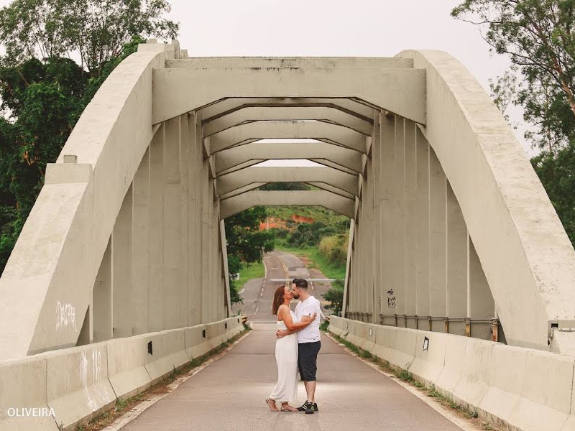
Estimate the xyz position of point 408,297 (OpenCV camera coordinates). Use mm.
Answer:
(3068, 2066, 24489)

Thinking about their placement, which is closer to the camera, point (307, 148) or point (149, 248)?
point (149, 248)

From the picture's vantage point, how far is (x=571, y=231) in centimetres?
4480

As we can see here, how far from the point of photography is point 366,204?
3408cm

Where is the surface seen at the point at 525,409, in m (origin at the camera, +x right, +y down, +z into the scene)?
(2.20, 1.79, 8.92)

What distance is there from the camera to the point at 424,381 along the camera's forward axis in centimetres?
1474

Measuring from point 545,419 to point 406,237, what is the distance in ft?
54.1

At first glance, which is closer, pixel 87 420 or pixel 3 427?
pixel 3 427

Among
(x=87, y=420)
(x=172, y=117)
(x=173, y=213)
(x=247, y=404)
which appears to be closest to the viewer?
(x=87, y=420)

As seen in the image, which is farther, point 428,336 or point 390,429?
point 428,336

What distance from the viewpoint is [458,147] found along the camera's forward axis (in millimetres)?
15740

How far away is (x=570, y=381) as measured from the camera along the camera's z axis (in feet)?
25.8

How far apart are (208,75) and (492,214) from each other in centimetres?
794

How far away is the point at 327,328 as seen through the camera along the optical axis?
53336mm

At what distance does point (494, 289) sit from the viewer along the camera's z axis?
13294mm

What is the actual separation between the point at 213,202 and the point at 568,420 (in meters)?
29.1

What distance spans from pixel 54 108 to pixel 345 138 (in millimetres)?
18680

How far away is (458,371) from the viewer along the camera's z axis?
12.6 m

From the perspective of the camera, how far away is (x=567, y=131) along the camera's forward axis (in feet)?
131

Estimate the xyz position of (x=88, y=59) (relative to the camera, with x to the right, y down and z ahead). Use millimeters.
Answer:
(-11396, -8923, 55511)

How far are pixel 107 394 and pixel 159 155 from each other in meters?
11.1

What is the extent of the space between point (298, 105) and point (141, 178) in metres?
3.85

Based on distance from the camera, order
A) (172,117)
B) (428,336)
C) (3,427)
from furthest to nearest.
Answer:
1. (172,117)
2. (428,336)
3. (3,427)
